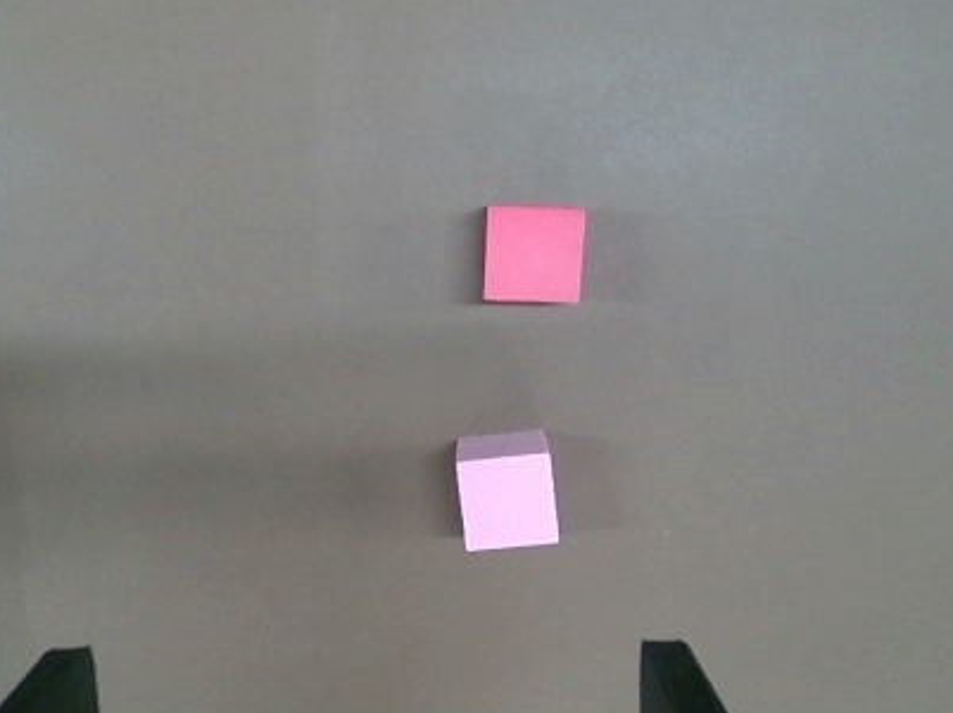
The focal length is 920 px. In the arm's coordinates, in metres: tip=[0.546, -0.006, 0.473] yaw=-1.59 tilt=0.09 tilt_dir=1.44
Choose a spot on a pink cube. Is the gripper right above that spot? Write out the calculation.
Pink cube: pixel (507, 493)
Where the gripper would land: (469, 337)
Gap right in the picture ~ 0.025 m
Gap up in the picture ~ -0.094 m
Picture right, in the arm's axes = (cos(yaw), sin(yaw)) = (cos(-1.59), sin(-1.59)) = (-0.019, -1.000)
Picture up, in the arm's axes = (-sin(yaw), cos(yaw)) = (1.000, -0.019)
Move = gap right * picture right + gap up * picture up = 0.025 * (-0.019, -1.000) + (-0.094) * (1.000, -0.019) = (-0.094, -0.023) m
New position = tip + move = (0.546, -0.006) + (-0.094, -0.023) = (0.452, -0.029) m
Distance to move = sqrt((-0.094)**2 + (-0.023)**2) = 0.097 m
Lined up (within 0.02 m)? 0.097 >= 0.02, so no
